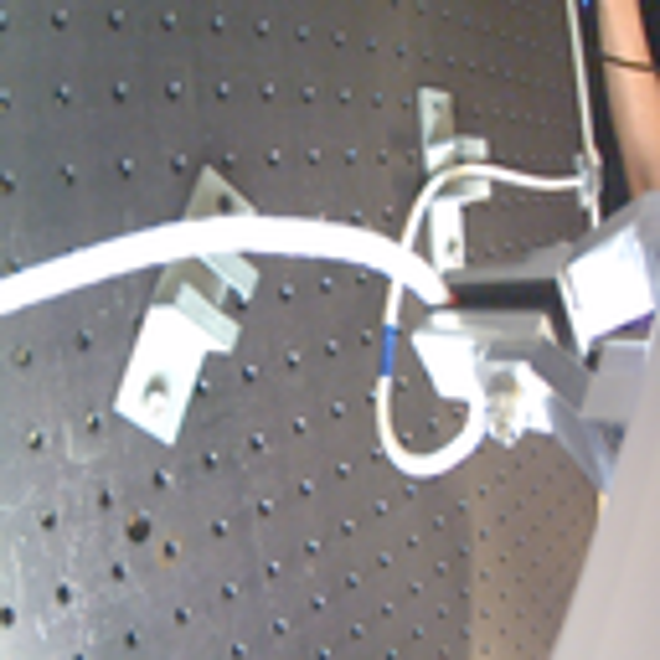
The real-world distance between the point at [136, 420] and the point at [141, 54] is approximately 11.8 cm.
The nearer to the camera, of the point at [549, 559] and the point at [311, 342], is the point at [311, 342].
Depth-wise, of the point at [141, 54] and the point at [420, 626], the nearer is the point at [141, 54].
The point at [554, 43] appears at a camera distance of 45.0 cm.
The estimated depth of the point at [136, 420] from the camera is 21.7 cm.
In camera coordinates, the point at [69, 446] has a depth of 20.1 cm.
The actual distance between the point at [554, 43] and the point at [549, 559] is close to 34.7 cm.
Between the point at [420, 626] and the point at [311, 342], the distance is 16.2 cm.
